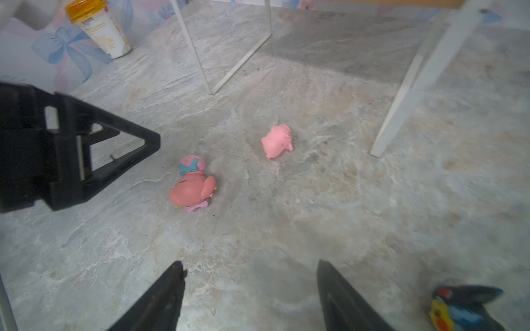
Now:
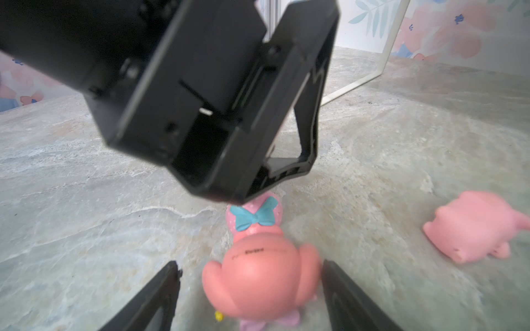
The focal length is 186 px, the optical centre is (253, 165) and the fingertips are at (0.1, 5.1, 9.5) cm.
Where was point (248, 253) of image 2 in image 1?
[180, 182]
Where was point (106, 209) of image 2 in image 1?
[112, 192]
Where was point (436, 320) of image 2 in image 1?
[261, 182]
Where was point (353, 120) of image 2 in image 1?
[245, 89]
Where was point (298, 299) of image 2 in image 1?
[202, 196]
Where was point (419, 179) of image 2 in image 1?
[272, 121]
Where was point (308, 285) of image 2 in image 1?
[206, 191]
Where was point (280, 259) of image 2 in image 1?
[192, 181]
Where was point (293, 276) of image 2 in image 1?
[199, 188]
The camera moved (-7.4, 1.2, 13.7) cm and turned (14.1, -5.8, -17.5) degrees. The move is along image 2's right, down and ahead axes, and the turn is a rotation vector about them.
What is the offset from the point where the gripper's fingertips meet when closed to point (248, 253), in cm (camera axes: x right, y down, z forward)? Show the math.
Match in image 1: (180, 182)
Lens distortion: small
With the camera's turn undone = (180, 182) rotated by (-14.1, 5.8, 17.5) degrees = (190, 207)
Disparity in x = 190 - 248 = -58 px
Pixels from centre = 190 - 253 = -63 px
Depth = (focal length * move right - pixels from centre * move ahead) / disparity = (186 * (-7.4) - (-63) * 13.7) / (-58) = (-1376.4 - (-863.1)) / (-58) = -513.3 / (-58) = 8.8 cm
Right of the camera ~ -0.2 cm
Down from the camera ~ 3.9 cm
From the fingertips = (right, down, depth) - fingertips = (-0.2, 3.9, 8.8) - (0.1, 5.1, 9.5) = (-0.3, -1.2, -0.7) cm
Between the fingers? maybe
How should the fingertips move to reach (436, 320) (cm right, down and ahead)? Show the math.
Match in image 1: (261, 182)
Lens distortion: small
With the camera's turn undone = (261, 182) rotated by (-14.1, 5.8, 17.5) degrees = (268, 235)
Disparity in x = 268 - 436 = -168 px
Pixels from centre = 268 - 253 = 15 px
Depth = (focal length * move right - pixels from centre * move ahead) / disparity = (186 * (-7.4) - 15 * 13.7) / (-168) = (-1376.4 - 205.5) / (-168) = -1581.9 / (-168) = 9.4 cm
Right of the camera ~ 9.3 cm
Down from the camera ~ 7.4 cm
From the fingertips = (right, down, depth) - fingertips = (9.3, 7.4, 9.4) - (0.1, 5.1, 9.5) = (9.2, 2.3, -0.1) cm
Between the fingers? no
